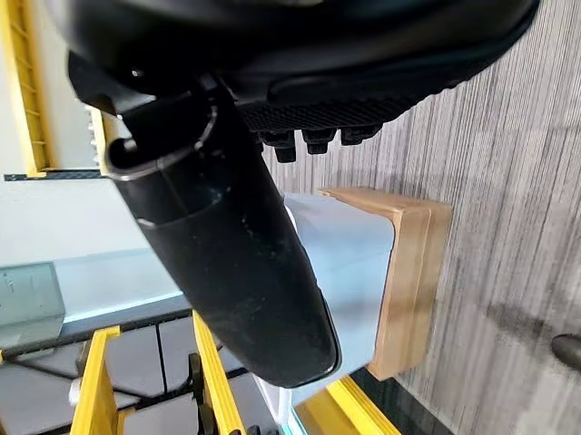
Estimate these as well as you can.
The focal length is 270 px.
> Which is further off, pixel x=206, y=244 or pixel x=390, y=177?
pixel x=390, y=177
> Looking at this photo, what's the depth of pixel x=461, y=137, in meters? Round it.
roughly 0.67 meters
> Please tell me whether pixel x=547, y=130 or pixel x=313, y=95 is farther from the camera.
pixel x=547, y=130
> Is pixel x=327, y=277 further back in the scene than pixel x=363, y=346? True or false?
false
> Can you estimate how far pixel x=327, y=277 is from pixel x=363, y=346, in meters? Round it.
roughly 0.28 meters
